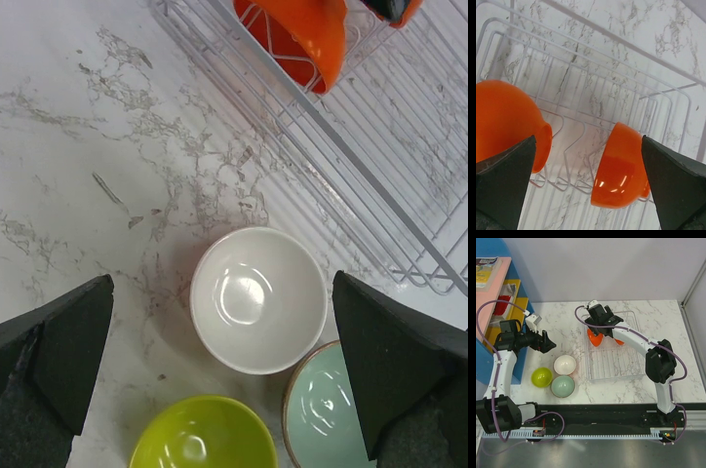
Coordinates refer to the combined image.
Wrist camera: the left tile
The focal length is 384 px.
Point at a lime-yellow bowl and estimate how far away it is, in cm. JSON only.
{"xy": [200, 441], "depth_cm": 30.8}
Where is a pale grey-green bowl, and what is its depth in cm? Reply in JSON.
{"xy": [330, 413], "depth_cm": 33.3}
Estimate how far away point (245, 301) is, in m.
0.345
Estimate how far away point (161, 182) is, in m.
0.357
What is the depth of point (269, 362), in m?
0.305
